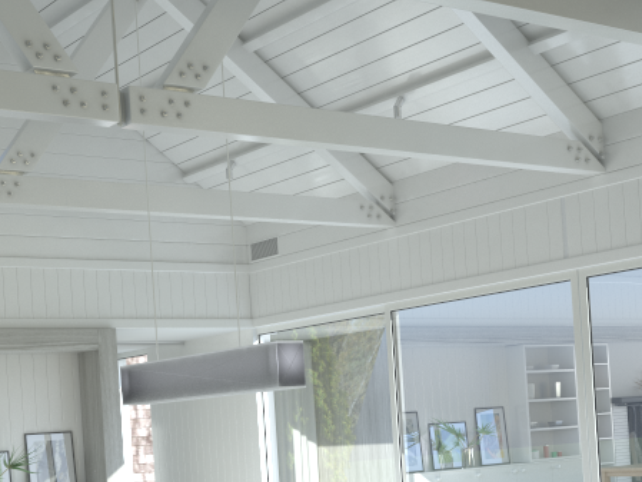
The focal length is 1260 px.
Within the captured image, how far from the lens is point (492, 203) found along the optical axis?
409 inches

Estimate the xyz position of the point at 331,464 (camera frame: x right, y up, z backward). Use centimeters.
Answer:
(10, -214, -1200)

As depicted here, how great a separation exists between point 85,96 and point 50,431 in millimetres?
5650

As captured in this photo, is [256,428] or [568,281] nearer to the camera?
[568,281]

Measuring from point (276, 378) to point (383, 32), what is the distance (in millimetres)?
3441

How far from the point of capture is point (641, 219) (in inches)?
364

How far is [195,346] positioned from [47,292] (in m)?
2.59

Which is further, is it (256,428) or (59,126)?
(256,428)

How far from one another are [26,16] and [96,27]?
2.99 meters

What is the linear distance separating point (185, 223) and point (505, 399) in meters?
4.05

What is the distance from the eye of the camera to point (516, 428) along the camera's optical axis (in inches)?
397

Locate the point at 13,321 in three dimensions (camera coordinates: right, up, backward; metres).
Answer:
(-2.79, -0.72, -11.35)

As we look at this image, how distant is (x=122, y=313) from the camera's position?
476 inches

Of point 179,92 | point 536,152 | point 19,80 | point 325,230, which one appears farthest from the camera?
point 325,230

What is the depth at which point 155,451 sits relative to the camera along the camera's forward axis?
1447cm

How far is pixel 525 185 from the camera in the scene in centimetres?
1012

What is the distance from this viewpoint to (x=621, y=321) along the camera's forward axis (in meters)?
9.34

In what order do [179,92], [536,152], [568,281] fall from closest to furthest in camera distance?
1. [179,92]
2. [536,152]
3. [568,281]

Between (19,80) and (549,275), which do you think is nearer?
(19,80)

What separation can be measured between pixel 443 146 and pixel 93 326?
15.3 feet

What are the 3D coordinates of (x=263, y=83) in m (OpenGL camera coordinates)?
(-0.48, 1.27, -10.64)

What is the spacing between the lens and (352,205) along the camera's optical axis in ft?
36.2

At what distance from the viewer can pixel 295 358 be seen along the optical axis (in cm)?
750
